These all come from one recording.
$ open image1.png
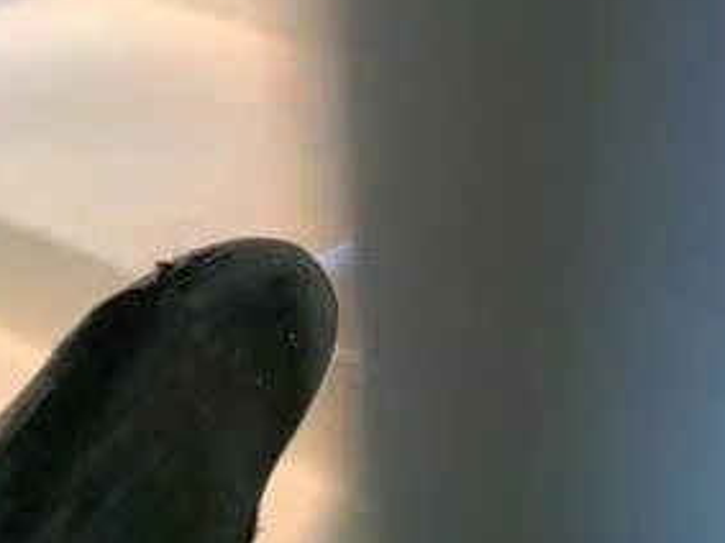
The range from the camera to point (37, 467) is 6.9 centimeters.
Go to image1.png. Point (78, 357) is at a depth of 8.1 centimeters.
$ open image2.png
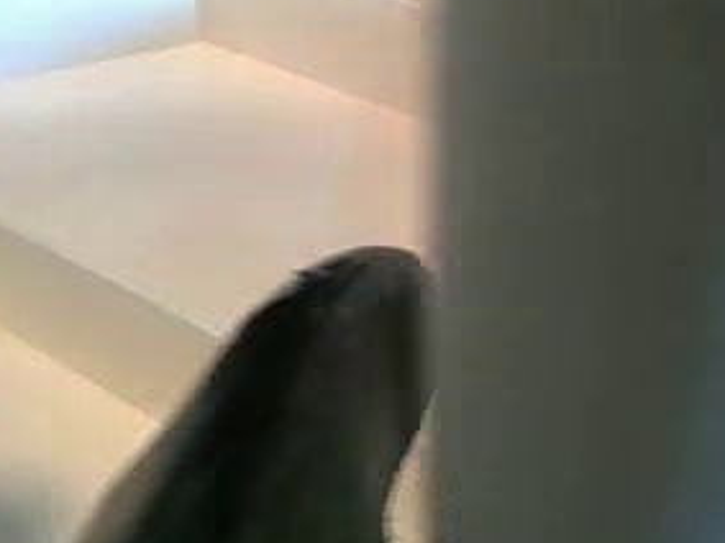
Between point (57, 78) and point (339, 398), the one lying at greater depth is point (57, 78).
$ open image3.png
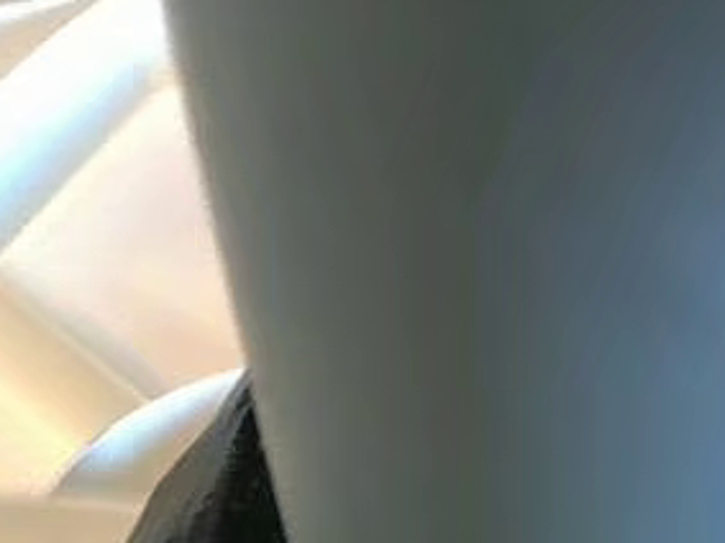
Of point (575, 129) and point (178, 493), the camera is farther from point (178, 493).
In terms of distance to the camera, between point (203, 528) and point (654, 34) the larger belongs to point (203, 528).
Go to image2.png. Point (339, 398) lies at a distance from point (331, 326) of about 0.6 centimeters.
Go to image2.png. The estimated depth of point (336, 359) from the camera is 7.7 centimeters.
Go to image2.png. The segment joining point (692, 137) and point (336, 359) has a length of 3.1 centimeters.
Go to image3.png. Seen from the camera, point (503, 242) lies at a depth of 4.8 centimeters.
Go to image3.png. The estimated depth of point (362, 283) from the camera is 5.2 centimeters.
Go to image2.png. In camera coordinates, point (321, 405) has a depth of 7.4 centimeters.
